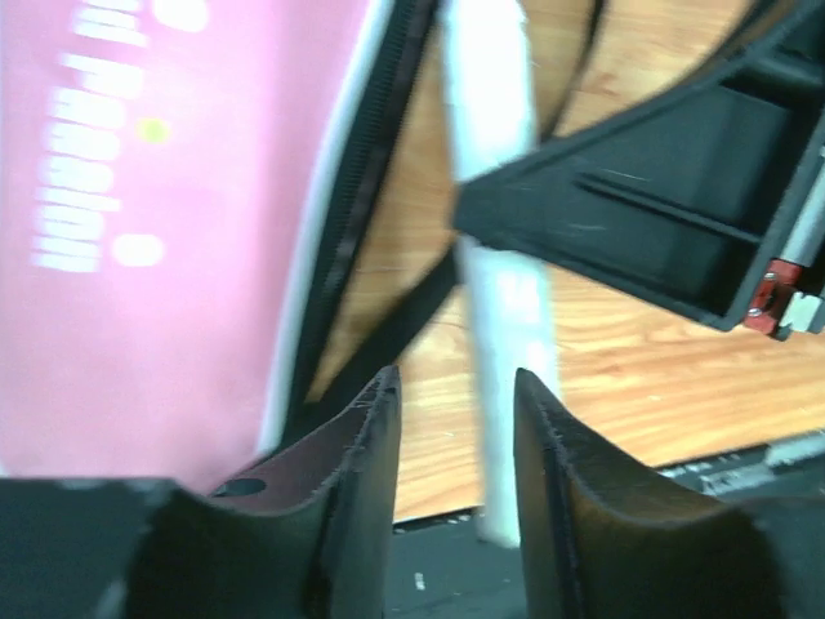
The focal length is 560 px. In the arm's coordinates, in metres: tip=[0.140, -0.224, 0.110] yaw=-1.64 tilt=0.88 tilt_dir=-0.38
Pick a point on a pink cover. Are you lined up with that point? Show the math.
Pink cover: at (170, 103)
Where the gripper would land, going straight down: (377, 338)
Error right in the image ≈ -0.078 m
Error up in the image ≈ 0.087 m
Image right, in the arm's axes = (cos(yaw), sin(yaw)) = (cos(-1.64), sin(-1.64)) = (-0.069, -0.998)
Image up, in the arm's axes = (-sin(yaw), cos(yaw)) = (0.998, -0.069)
Move = error right * image right + error up * image up = -0.078 * (-0.069, -0.998) + 0.087 * (0.998, -0.069) = (0.092, 0.072) m
Goal = tip + move = (0.140, -0.224) + (0.092, 0.072) = (0.232, -0.152) m
Length of the move = sqrt(0.092^2 + 0.072^2) = 0.117 m
Lined up (within 0.02 m)? 0.117 >= 0.02, so no
